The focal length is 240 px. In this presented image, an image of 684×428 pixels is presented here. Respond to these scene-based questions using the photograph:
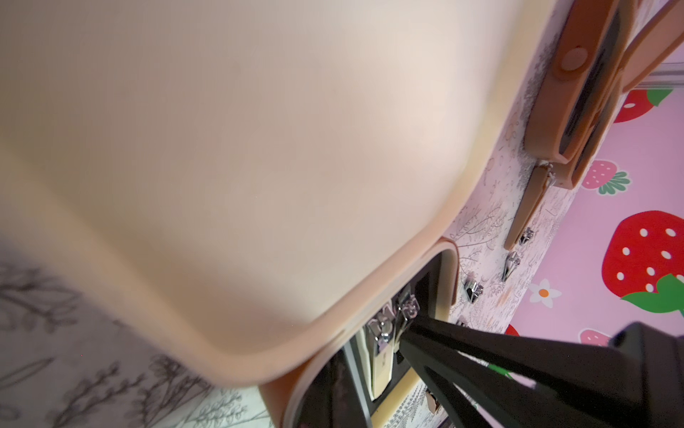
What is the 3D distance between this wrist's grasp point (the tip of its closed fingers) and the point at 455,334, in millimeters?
54

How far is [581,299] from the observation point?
53.4cm

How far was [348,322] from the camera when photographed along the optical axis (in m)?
0.082

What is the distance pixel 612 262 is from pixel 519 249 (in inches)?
15.94

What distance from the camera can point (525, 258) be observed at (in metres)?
0.366

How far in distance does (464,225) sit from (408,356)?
90 millimetres

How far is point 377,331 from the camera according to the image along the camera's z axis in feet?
0.354

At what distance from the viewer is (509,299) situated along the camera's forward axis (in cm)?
40.8

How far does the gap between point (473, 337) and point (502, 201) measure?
0.140 meters

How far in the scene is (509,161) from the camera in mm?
176

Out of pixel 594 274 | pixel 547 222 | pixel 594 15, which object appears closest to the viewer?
pixel 594 15

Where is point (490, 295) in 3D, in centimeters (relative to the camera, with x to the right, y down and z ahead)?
(19.4, 8.7, 29.6)

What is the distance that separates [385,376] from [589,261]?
26.50 inches

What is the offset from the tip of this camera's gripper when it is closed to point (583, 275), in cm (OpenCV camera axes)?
(55.9, 6.3, 44.1)

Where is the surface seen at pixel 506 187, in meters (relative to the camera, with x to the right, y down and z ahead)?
(0.137, -0.025, 0.190)

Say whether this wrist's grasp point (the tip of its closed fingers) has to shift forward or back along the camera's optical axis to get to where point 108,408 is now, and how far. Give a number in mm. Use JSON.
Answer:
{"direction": "back", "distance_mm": 38}

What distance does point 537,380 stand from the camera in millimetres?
89

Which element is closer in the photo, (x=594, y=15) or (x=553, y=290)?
(x=594, y=15)

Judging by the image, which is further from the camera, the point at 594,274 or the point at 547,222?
the point at 594,274

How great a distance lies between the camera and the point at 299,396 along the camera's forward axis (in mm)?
71

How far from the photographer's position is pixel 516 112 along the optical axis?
15.1cm

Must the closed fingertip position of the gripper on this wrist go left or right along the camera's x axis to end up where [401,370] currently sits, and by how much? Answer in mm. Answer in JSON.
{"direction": "right", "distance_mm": 40}

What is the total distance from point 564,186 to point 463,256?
195mm

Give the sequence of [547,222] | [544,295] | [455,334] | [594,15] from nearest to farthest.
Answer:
[455,334]
[594,15]
[547,222]
[544,295]

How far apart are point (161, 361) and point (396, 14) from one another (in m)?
0.099

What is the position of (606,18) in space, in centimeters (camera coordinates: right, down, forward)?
(15.7, -11.0, 13.8)

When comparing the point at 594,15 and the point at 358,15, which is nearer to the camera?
the point at 358,15
